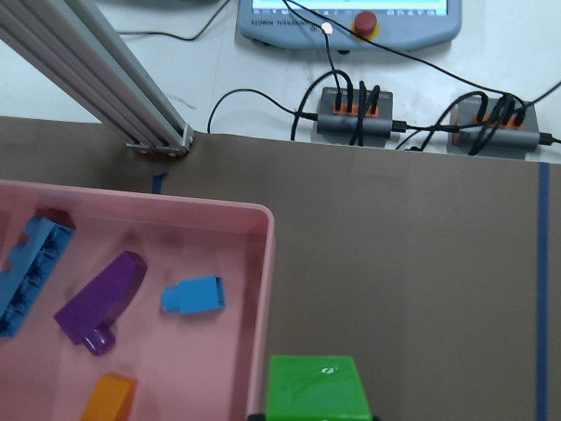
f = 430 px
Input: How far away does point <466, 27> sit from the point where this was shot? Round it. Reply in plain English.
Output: Looks like 23 inches.
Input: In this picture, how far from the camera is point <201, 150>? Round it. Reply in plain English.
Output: Approximately 19 inches.
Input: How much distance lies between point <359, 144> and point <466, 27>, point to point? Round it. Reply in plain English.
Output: Roughly 10 inches.
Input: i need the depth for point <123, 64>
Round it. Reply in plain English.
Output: It's 13 inches away.
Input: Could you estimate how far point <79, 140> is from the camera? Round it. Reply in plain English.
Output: About 19 inches from the camera.
